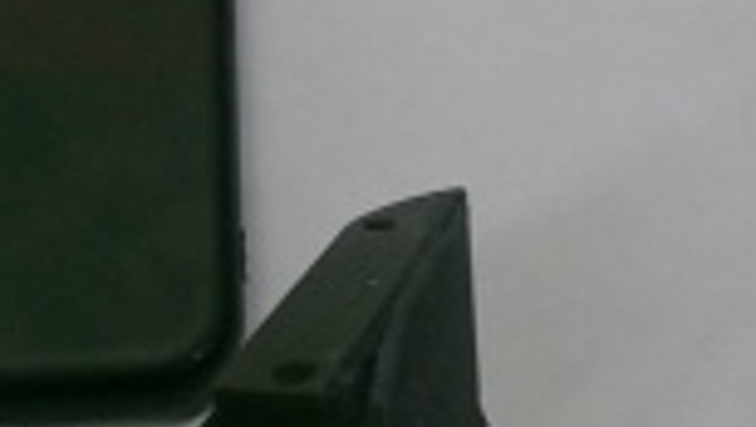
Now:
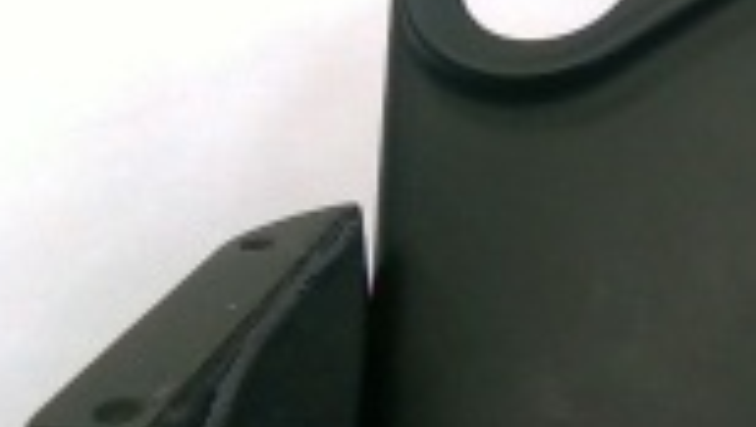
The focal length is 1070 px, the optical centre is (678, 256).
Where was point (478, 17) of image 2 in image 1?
moved
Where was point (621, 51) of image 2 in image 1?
moved
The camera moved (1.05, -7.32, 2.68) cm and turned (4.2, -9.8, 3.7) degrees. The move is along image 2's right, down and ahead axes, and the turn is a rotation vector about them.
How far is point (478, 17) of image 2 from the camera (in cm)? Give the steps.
In image 1: it moved, so can't triangulate
Depth ≈ 9.8 cm
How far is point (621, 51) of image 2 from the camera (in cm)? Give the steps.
In image 1: it moved, so can't triangulate
Depth ≈ 9.3 cm
